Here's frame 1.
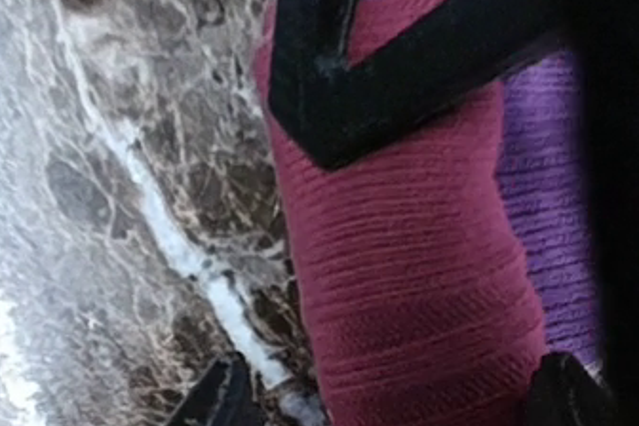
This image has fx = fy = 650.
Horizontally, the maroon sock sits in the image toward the right.
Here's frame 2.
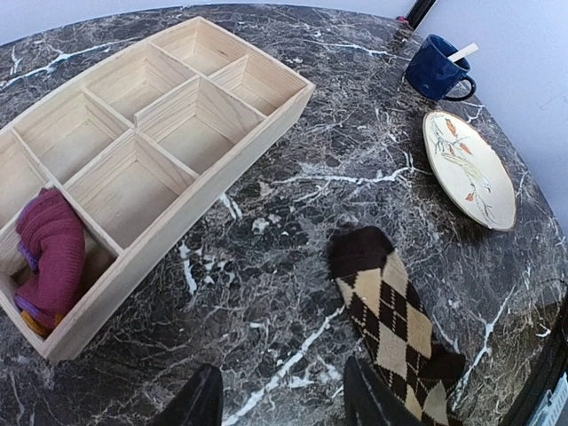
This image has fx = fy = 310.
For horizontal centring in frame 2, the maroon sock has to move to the right.
